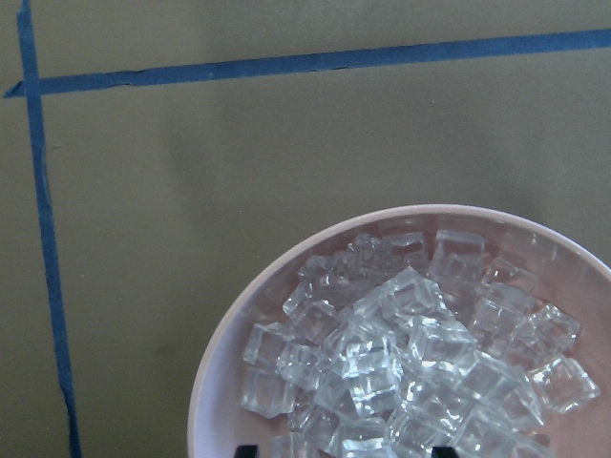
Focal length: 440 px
**What gripper opening do I need for the ice seen at (268, 395), in inches?**
Around 1.1 in.

**Report the depth value at the ice seen at (268, 395). In inches, please.**
Around 9.2 in.

